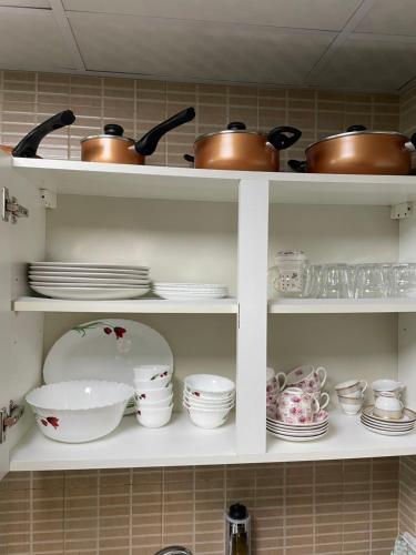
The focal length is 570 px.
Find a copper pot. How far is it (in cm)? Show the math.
Position in the image: (242, 149)
Edge pixels: (184, 155), (300, 137)
Apparent span = sqrt((300 - 184)^2 + (155 - 137)^2) = 117 px
True span: about 25.9 cm
Depth = focal length * true span / apparent span = 570 * 25.9 / 117 = 126.2 cm
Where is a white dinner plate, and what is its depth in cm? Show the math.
Position in the image: (105, 352)
Edge pixels: (44, 361), (166, 342)
Apparent span = sqrt((166 - 44)^2 + (361 - 342)^2) = 123 px
True span: about 32.0 cm
Depth = focal length * true span / apparent span = 570 * 32.0 / 123 = 148.3 cm
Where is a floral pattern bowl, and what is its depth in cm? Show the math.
Position in the image: (79, 409)
Edge pixels: (34, 414), (127, 403)
Apparent span = sqrt((127 - 34)^2 + (414 - 403)^2) = 94 px
True span: about 20.7 cm
Depth = focal length * true span / apparent span = 570 * 20.7 / 94 = 125.5 cm
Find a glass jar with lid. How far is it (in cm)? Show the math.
Position in the image: (287, 274)
Edge pixels: (280, 295), (296, 251)
Apparent span = sqrt((296 - 280)^2 + (295 - 251)^2) = 47 px
True span: about 11.7 cm
Depth = focal length * true span / apparent span = 570 * 11.7 / 47 = 141.9 cm
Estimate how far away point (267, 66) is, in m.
1.44
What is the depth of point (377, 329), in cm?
159.7
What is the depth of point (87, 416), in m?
1.25
